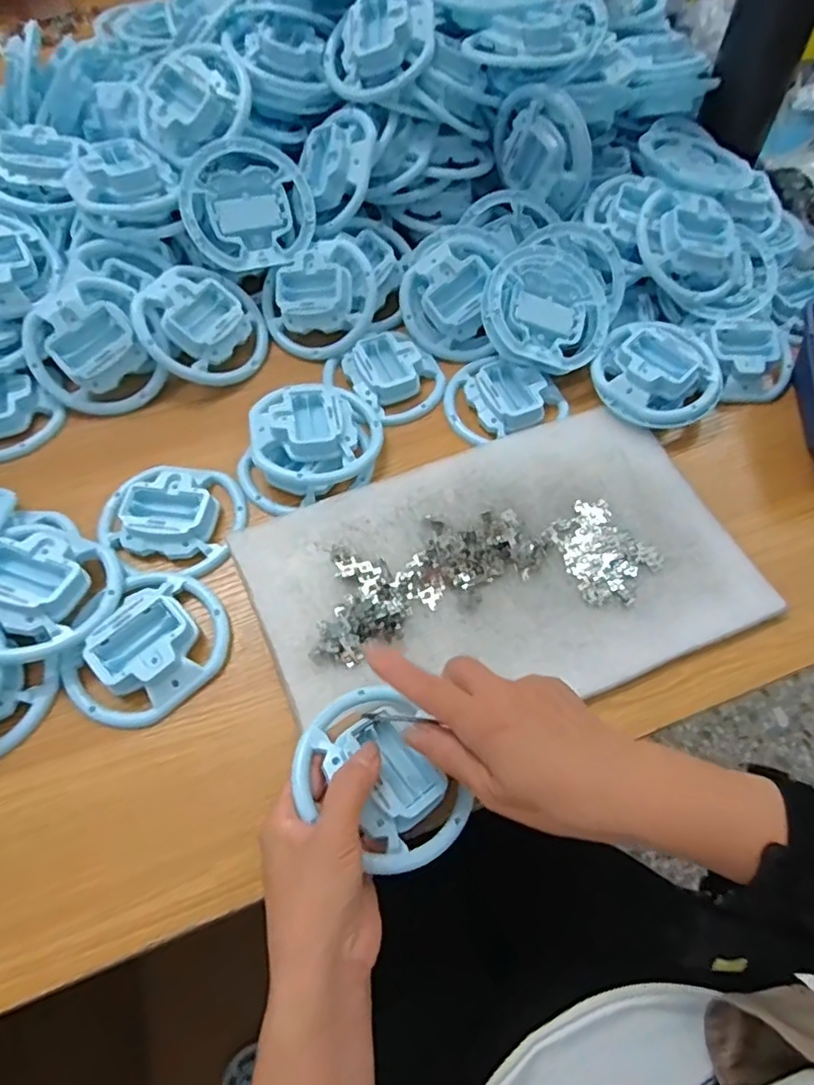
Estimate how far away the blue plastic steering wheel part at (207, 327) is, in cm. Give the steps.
Opposite edges: (133, 326), (266, 327)
Physical size ≈ 11.0 cm
Apparent size = √((266 - 133)² + (327 - 326)²) = 133 px
Focal length ≈ 620 px
Distance = focal length · physical size / apparent size = 620 · 11.0 / 133 = 51.3 cm
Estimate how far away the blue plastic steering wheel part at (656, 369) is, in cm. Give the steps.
Opposite edges: (591, 378), (722, 378)
Physical size ≈ 11.1 cm
Apparent size = 722 - 591 = 131 px
Distance = focal length · physical size / apparent size = 620 · 11.1 / 131 = 52.5 cm
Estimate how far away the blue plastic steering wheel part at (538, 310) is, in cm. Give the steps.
Opposite edges: (547, 245), (547, 373)
Physical size ≈ 10.9 cm
Apparent size = 373 - 245 = 128 px
Distance = focal length · physical size / apparent size = 620 · 10.9 / 128 = 52.8 cm
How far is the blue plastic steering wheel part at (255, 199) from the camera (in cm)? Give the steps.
Opposite edges: (242, 136), (241, 278)
Physical size ≈ 12.1 cm
Apparent size = √((242 - 241)² + (278 - 136)²) = 142 px
Distance = focal length · physical size / apparent size = 620 · 12.1 / 142 = 52.8 cm
